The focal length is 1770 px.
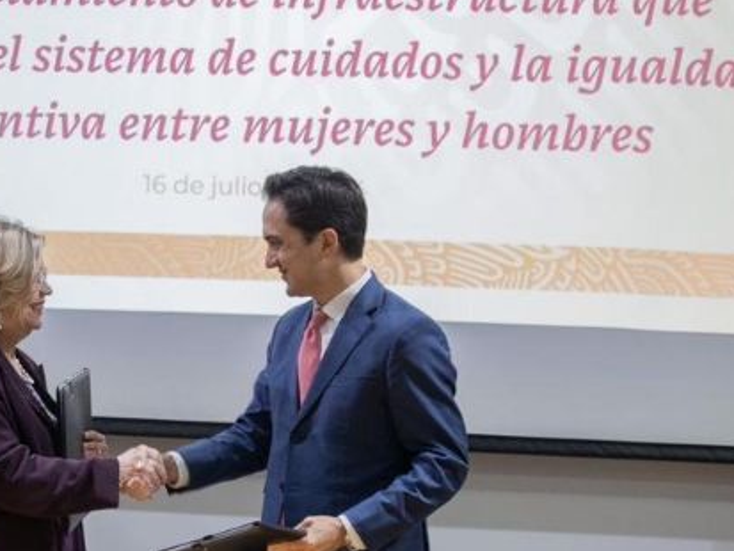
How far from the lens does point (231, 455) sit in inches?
150

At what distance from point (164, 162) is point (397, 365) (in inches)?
59.0

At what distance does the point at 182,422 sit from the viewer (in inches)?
184

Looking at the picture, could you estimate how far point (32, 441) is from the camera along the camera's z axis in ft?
11.0

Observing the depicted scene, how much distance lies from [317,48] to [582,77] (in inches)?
27.2

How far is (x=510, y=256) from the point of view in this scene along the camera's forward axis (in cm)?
468

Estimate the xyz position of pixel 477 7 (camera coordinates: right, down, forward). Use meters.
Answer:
(0.28, -0.70, 4.72)

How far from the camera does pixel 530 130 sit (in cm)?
471

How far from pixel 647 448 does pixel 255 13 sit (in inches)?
60.3

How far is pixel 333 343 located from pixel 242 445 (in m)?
0.45

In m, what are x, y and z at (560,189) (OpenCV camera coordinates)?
(0.50, -0.22, 4.70)

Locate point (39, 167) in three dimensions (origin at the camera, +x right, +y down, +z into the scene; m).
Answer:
(-0.87, -0.29, 4.71)

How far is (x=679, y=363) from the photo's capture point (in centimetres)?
471

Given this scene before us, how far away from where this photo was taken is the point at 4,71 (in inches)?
187

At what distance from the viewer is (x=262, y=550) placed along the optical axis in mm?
3147

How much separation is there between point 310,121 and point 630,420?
1.14m

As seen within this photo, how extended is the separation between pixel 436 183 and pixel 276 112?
1.51 ft

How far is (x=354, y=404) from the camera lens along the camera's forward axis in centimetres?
345
